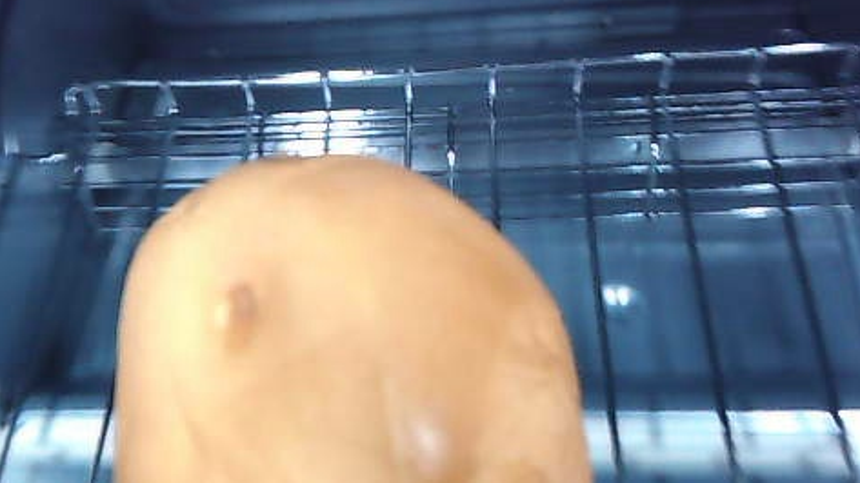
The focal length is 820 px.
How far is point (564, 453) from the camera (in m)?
0.090
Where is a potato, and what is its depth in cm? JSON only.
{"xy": [348, 458], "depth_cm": 7.8}
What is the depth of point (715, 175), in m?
0.279
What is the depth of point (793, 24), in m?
0.283
